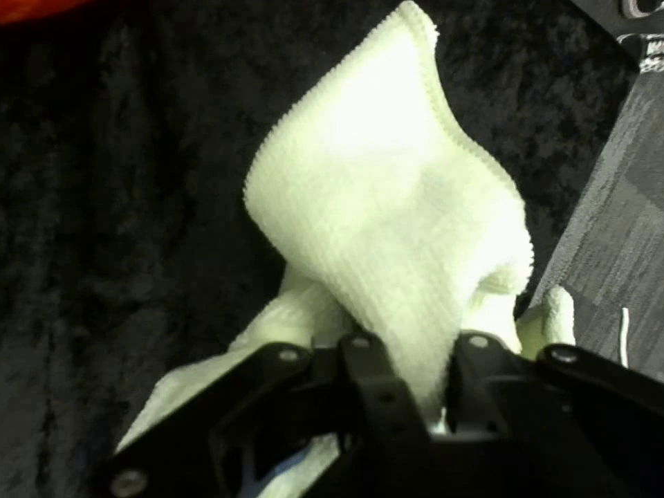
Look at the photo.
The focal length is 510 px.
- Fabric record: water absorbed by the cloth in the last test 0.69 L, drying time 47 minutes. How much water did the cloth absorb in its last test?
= 0.69 L
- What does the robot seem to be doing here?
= Gripping or picking up a cloth
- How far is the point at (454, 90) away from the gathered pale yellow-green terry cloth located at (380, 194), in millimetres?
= 85
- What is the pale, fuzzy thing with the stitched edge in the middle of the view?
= It looks like a soft cloth or small towel.
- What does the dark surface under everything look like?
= It looks like a black, mottled, velvety fabric.
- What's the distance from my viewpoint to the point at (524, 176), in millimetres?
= 227
